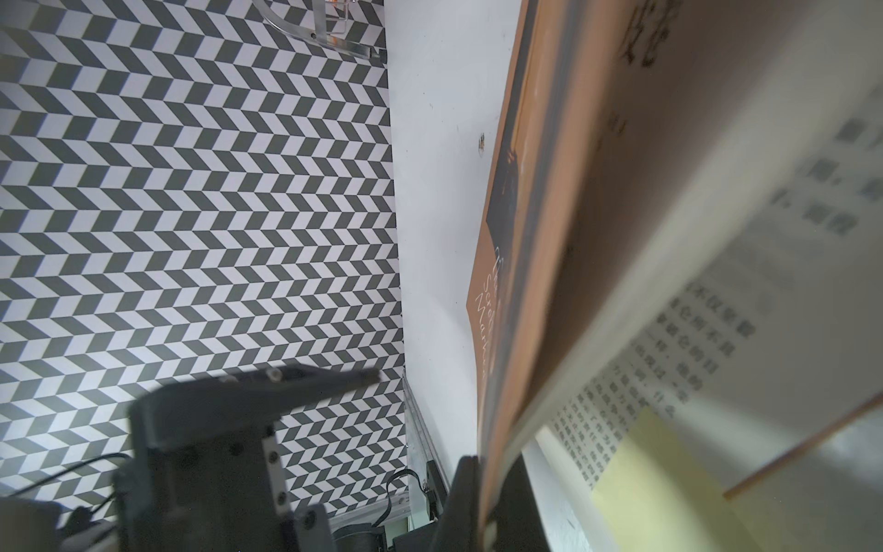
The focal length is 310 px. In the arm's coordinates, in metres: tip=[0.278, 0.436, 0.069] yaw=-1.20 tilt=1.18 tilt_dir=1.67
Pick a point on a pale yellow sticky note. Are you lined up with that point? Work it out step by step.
Pale yellow sticky note: pixel (654, 473)
Spot straight below the gripper: (603, 414)
Offset right in the image: about 0.022 m
Offset up in the image: about -0.006 m
Image right, in the arm's axes = (cos(yaw), sin(yaw)) = (cos(-1.20), sin(-1.20)) = (0.362, -0.932)
Image up, in the arm's axes = (-sin(yaw), cos(yaw)) = (0.932, 0.362)
Move = offset right * image right + offset up * image up = 0.022 * (0.362, -0.932) + (-0.006) * (0.932, 0.362) = (0.002, -0.023) m
New position = tip + move = (0.278, 0.436) + (0.002, -0.023) = (0.280, 0.413) m
Distance to move = sqrt(0.002^2 + (-0.023)^2) = 0.023 m
Lined up (within 0.02 m)? 0.023 >= 0.02, so no
